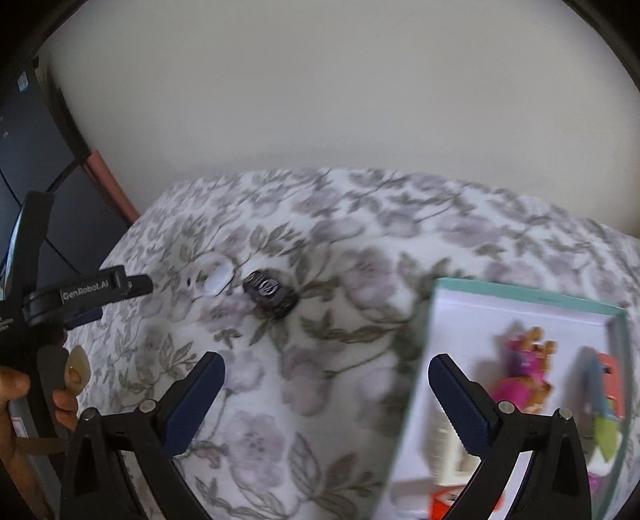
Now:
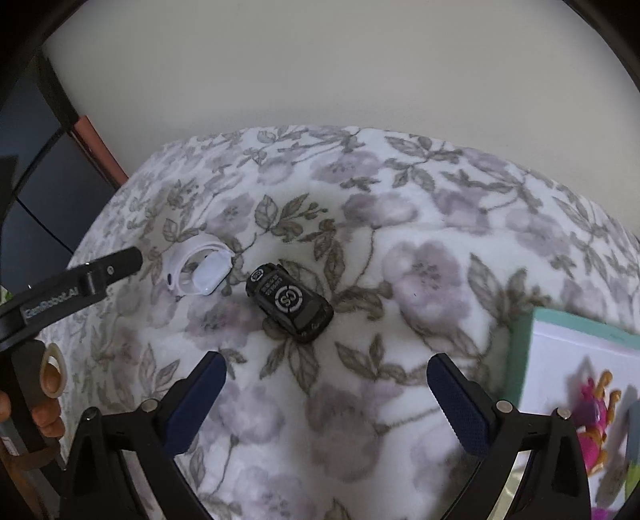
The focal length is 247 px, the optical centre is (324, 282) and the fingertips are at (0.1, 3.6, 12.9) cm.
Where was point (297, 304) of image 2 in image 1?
[273, 289]
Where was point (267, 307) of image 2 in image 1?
[254, 296]
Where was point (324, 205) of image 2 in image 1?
[299, 229]
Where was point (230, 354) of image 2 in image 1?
[230, 332]
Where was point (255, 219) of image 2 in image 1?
[250, 243]
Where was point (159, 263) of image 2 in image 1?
[177, 278]
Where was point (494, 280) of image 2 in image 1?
[419, 268]
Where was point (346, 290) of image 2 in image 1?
[309, 283]
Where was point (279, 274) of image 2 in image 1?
[264, 274]
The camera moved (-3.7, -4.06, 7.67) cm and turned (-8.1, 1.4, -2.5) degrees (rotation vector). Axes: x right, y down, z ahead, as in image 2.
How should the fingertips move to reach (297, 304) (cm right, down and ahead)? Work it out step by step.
In image 1: (273, 289)
Lens distortion: small
Without the rotation = (273, 289) rotated by (8.1, -1.4, 2.5) degrees = (267, 252)
Shift in y = 252 - 304 = -52 px
Pixels from centre = 252 - 282 = -30 px
Depth = (focal length * move down - pixels from centre * move ahead) / shift = (247 * (-4.06) - (-30) * 7.67) / (-52) = (-1002.82 - (-230.1)) / (-52) = -772.72 / (-52) = 14.9 cm
Right of the camera = (x - centre x) * depth / focal length = (297 - 324) * 14.9 / 247 = -1.6 cm
Down from the camera = (y - centre y) * depth / focal length = (304 - 282) * 14.9 / 247 = 1.3 cm
Offset = (right, down, depth) - fingertips = (-1.6, 1.3, 14.9) - (0.1, 3.6, 12.9) = (-1.7, -2.3, 2.0) cm
Would closing now pinch that exact spot? no
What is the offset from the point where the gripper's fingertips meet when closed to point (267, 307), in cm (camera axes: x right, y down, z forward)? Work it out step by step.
In image 1: (254, 296)
Lens distortion: small
Without the rotation = (254, 296) rotated by (8.1, -1.4, 2.5) degrees = (247, 258)
Shift in y = 258 - 307 = -49 px
Pixels from centre = 258 - 282 = -24 px
Depth = (focal length * move down - pixels from centre * move ahead) / shift = (247 * (-4.06) - (-24) * 7.67) / (-49) = (-1002.82 - (-184.08)) / (-49) = -818.74 / (-49) = 16.7 cm
Right of the camera: about -4.0 cm
Down from the camera: about 1.8 cm
Offset = (right, down, depth) - fingertips = (-4.0, 1.8, 16.7) - (0.1, 3.6, 12.9) = (-4.1, -1.8, 3.8) cm
Would closing now pinch that exact spot? no
